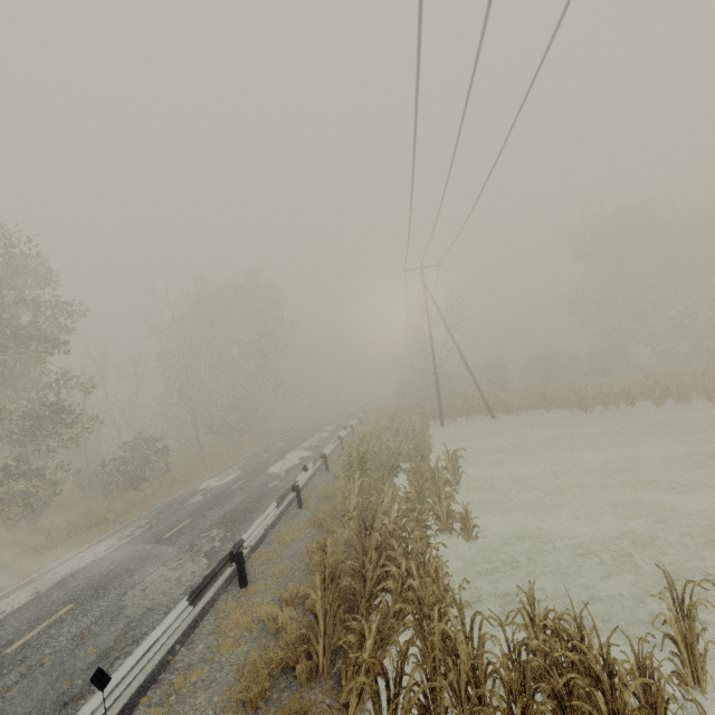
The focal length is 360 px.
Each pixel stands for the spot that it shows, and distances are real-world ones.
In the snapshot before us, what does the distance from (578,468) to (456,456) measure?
5.05 meters

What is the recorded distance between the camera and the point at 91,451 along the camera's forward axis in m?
22.6

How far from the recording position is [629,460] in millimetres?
14086

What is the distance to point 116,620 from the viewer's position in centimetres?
787

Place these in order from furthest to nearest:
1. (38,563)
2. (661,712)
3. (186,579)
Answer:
(38,563) → (186,579) → (661,712)

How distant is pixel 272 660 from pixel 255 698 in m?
0.87

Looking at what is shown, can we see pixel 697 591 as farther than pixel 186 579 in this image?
No

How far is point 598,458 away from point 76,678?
17414 millimetres

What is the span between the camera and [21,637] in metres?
7.82

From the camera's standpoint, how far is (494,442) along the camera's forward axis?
2038 cm

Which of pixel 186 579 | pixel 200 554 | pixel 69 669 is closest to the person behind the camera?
pixel 69 669

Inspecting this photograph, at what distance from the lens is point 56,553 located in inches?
531

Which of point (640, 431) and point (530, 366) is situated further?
point (530, 366)

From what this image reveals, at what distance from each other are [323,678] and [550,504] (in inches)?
358

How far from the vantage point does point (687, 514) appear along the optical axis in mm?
9578

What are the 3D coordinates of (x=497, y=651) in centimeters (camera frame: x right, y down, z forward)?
(244, 512, 622)

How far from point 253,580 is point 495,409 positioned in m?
24.5

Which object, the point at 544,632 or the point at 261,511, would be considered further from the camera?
the point at 261,511
